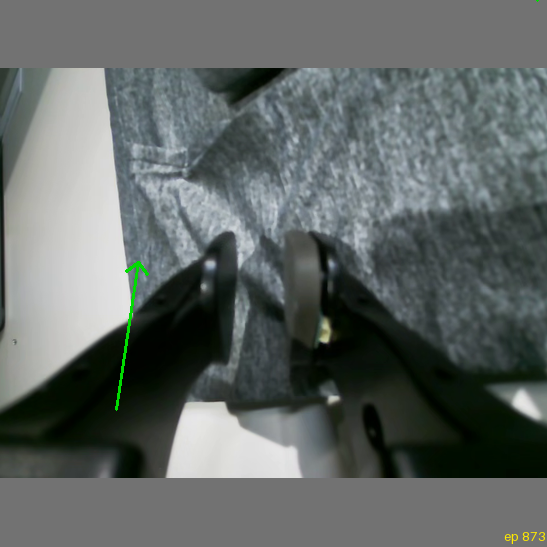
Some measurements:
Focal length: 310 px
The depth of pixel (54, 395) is 5.4 centimetres.
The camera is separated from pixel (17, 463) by 4.0 centimetres.
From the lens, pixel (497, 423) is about 4.9 centimetres away.
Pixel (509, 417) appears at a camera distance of 5.1 centimetres.
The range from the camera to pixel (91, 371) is 5.9 centimetres.
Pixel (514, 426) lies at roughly 4.9 centimetres from the camera.
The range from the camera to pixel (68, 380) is 5.7 centimetres.
